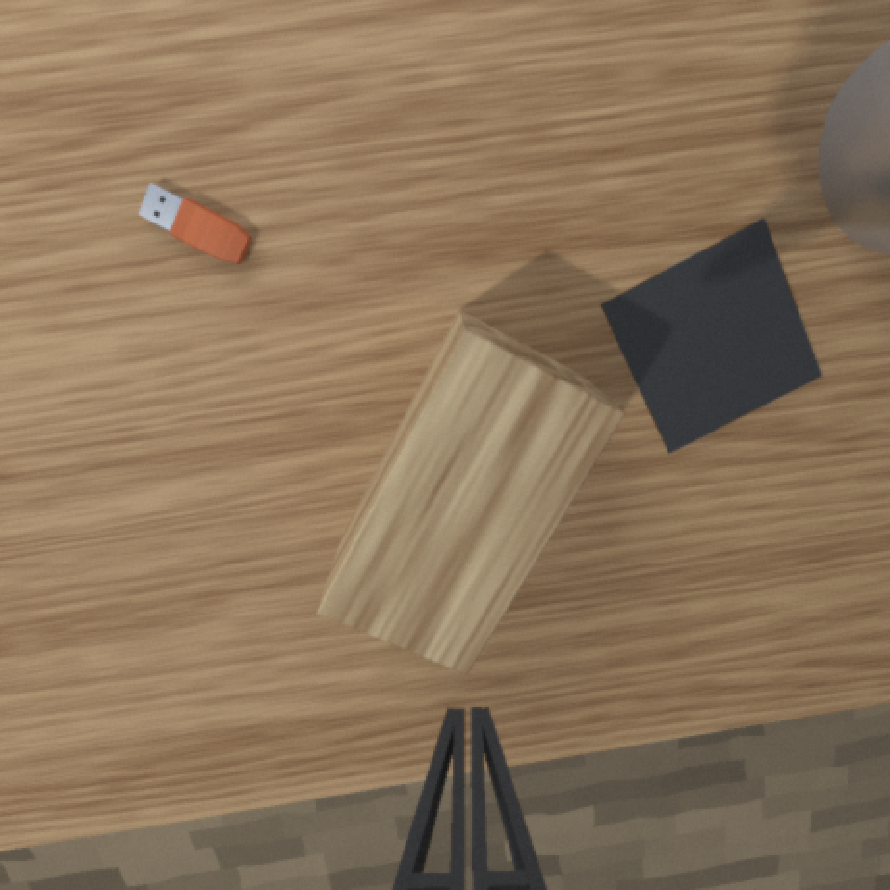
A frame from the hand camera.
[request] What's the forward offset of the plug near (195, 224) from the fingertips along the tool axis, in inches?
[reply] 6.0 in more.
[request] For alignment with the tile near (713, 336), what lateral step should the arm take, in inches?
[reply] Probably 3.9 in right.
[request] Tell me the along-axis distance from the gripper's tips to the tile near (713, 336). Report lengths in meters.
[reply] 0.167 m more.
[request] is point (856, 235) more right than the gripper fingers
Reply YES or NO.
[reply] YES
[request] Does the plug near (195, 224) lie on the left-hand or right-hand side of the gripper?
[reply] Left, I think.
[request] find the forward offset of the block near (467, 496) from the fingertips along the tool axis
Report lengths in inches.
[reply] I'd say 4.1 in.
